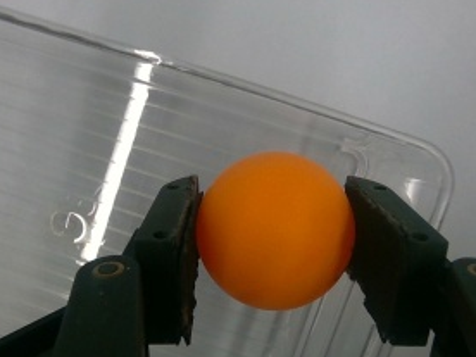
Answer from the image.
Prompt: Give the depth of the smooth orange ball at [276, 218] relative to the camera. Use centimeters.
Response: 8.0

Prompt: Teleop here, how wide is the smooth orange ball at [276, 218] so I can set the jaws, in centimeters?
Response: 3.6

